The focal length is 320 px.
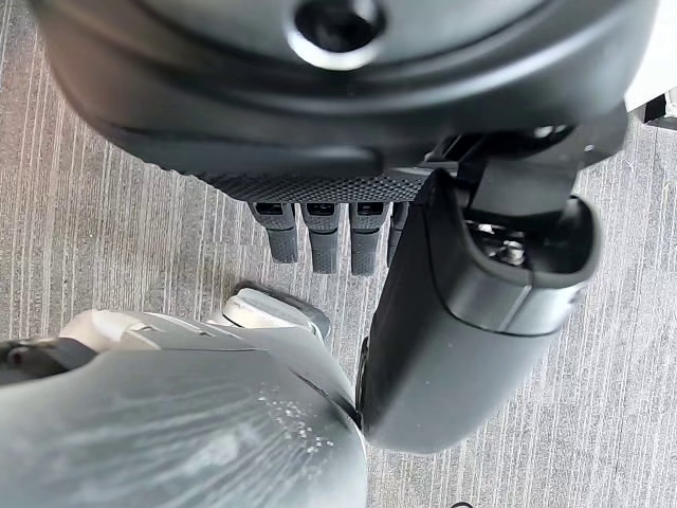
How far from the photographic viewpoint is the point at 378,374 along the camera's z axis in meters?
0.087

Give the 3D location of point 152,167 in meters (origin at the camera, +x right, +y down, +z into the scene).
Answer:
(-0.341, -0.168, 0.544)

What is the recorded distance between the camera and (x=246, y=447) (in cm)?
9.4

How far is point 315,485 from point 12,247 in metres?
0.742

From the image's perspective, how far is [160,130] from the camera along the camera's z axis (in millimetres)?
54

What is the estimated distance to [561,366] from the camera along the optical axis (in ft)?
2.063

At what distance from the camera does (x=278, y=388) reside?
87 mm

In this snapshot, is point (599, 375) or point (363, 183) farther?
point (599, 375)

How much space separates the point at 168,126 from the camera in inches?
2.12

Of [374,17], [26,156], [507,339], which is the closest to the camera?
[374,17]

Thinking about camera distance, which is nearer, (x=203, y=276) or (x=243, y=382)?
(x=243, y=382)

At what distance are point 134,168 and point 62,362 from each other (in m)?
0.566

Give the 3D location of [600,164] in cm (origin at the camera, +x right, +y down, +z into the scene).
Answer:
(46.9, -19.5, 60.9)

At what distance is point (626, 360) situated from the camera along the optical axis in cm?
64.3

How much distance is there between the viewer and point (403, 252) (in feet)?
0.240

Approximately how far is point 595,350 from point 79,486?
78.9cm

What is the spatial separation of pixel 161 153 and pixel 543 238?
7.5cm

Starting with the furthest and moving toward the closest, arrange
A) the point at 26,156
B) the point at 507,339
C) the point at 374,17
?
the point at 26,156
the point at 507,339
the point at 374,17

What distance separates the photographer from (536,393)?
62.7 cm

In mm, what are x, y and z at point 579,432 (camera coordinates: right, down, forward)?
(452, 331, 643)

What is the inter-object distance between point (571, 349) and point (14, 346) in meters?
0.763

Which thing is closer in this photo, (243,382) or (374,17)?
(374,17)

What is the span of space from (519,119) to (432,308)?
0.038m
